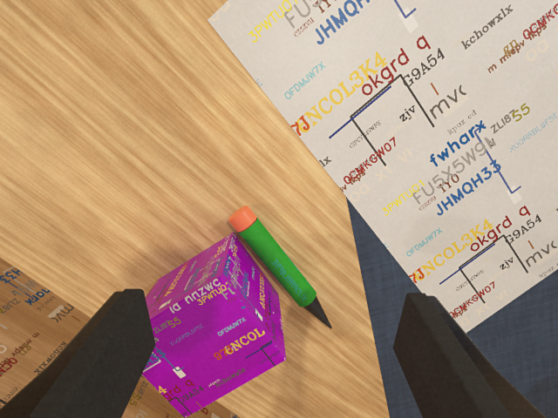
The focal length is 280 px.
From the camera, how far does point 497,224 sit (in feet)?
0.688

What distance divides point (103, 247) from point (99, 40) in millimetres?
130

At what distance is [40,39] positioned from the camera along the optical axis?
0.534 ft

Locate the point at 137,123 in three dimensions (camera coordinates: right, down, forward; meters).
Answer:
(-0.089, -0.054, 0.177)

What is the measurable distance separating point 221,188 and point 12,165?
0.429 ft

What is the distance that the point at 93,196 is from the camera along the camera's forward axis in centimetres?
18.6

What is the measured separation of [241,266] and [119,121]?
118mm

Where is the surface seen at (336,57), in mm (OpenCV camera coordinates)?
(35, -94, 175)

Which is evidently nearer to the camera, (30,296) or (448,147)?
(448,147)

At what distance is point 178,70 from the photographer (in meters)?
0.171

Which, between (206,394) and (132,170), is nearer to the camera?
(206,394)

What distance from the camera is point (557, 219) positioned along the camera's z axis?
0.696 feet

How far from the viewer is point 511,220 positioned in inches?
8.26

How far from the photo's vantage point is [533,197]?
8.12 inches

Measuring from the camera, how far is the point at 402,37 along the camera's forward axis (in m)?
0.174

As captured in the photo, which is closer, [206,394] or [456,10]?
[206,394]

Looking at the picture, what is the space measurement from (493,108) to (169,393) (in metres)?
0.263
